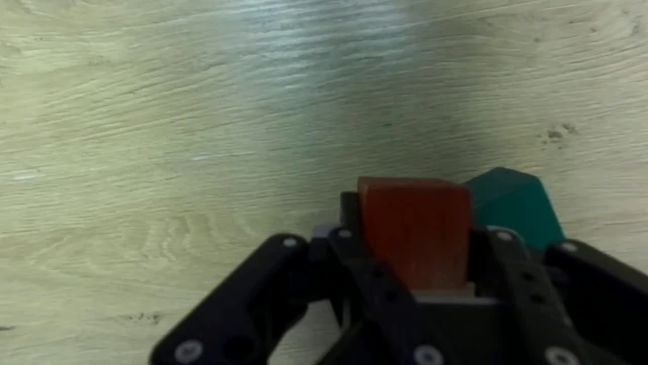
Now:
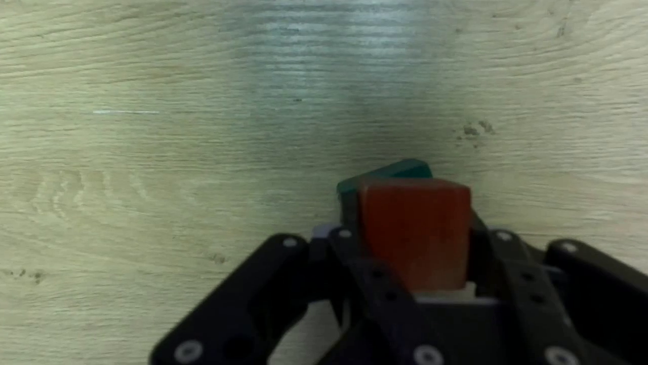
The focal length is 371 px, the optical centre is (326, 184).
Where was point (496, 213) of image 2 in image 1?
[582, 208]
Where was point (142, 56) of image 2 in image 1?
[233, 100]
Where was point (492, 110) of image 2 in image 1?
[574, 112]
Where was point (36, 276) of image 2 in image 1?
[154, 317]
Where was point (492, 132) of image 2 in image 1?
[575, 132]
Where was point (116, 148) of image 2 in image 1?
[217, 191]
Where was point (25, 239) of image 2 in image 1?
[140, 285]
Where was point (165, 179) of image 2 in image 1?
[268, 213]
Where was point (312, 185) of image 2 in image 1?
hidden
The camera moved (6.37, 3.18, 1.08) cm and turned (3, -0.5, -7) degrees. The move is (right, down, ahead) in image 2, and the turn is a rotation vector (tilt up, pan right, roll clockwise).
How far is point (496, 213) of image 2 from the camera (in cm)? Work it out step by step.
In image 1: (582, 208)
Lens distortion: small
Without the rotation = (582, 208) rotated by (-3, 0.5, 7) degrees = (583, 259)
Parallax in x = 583 - 496 = 87 px
Pixels from centre = 583 - 326 = 257 px
Depth = (focal length · move right - pixels from centre · move ahead) / parallax = (371 · 6.37 - 257 · 1.08) / 87 = (2363.27 - 277.56) / 87 = 2085.71 / 87 = 24.0 cm
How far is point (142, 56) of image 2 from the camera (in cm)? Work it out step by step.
In image 1: (233, 100)
Lens distortion: small
Without the rotation = (233, 100) rotated by (-3, 0.5, 7) degrees = (247, 110)
Parallax in x = 247 - 142 = 105 px
Pixels from centre = 247 - 326 = -79 px
Depth = (focal length · move right - pixels from centre · move ahead) / parallax = (371 · 6.37 - (-79) · 1.08) / 105 = (2363.27 - (-85.32)) / 105 = 2448.59 / 105 = 23.3 cm
